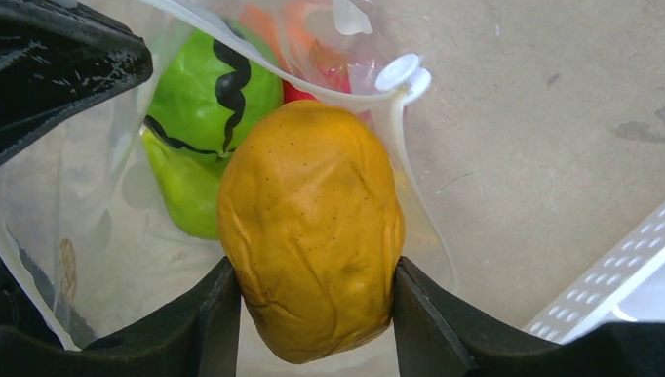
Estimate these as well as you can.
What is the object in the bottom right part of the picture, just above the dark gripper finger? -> It is part of a white object with rows of small holes, like a plastic basket.
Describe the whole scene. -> Two dark gripper fingers hold a dimpled orange-yellow object near the middle of the view. Behind it, a translucent bag or container holds green, red and orange items on a pale, lightly stained surface. Part of a white perforated object shows on the right, and a worn black piece juts in from the upper left.
How far off is the orange-yellow fruit located at (313, 225) from pixel (330, 0)? Roughly is fine. -> 111 millimeters
Say the depth of pixel (539, 106). Roughly is fine. -> 300 millimeters
So how much further back is pixel (425, 165) than the orange-yellow fruit located at (313, 225), then? Roughly is fine. -> 186 millimeters
How far does the camera sit from the green fruit located at (206, 98)? Roughly is fine. -> 204 millimeters
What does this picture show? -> A gripper with dark fingers holds a wrinkled orange-yellow object above a translucent container or bag with colorful items in it.
